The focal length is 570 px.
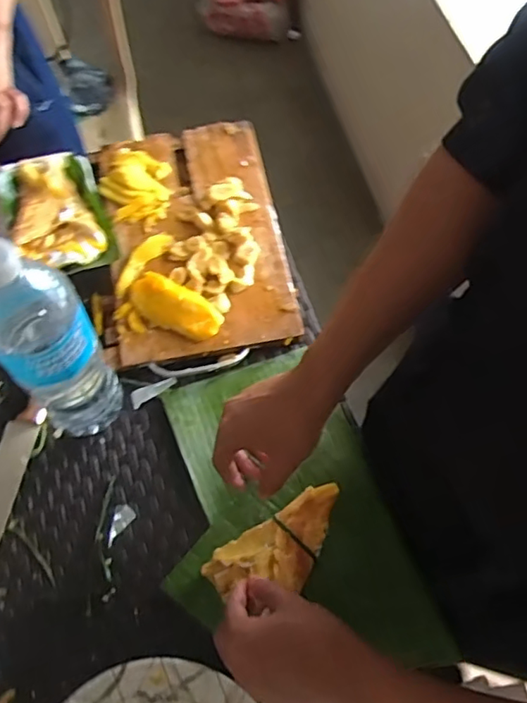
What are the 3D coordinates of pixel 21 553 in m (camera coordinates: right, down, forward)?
(-0.228, 0.190, 0.518)

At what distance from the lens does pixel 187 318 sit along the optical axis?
2.013ft

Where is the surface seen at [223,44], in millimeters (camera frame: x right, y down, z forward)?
(-127, -969, 1826)

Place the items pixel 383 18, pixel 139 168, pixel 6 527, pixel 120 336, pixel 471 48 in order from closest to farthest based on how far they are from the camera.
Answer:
pixel 6 527, pixel 120 336, pixel 139 168, pixel 471 48, pixel 383 18

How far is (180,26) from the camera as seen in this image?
1.78 meters

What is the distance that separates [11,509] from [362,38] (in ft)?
6.41

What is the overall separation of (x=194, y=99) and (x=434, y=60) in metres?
0.85

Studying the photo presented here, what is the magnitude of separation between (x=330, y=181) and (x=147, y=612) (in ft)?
5.67

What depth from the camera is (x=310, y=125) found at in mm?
1952

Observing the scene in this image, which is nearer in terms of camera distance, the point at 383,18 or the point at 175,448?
the point at 175,448

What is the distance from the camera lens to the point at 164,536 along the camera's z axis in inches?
21.15

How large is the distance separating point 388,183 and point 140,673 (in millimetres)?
1839

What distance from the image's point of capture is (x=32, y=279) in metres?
0.42

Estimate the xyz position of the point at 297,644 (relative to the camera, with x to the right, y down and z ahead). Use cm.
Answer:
(2.4, 20.8, 39.4)

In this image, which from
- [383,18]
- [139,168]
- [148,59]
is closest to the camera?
[139,168]

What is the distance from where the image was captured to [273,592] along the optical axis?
17.52 inches

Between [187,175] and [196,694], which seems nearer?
[196,694]

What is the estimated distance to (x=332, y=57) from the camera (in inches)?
76.80

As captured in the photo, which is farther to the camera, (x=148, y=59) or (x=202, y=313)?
(x=148, y=59)

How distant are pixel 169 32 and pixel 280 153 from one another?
49.7 centimetres

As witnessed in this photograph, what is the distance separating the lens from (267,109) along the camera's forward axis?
191.5 centimetres

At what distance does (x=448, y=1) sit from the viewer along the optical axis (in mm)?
1265

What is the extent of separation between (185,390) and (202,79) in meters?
1.52
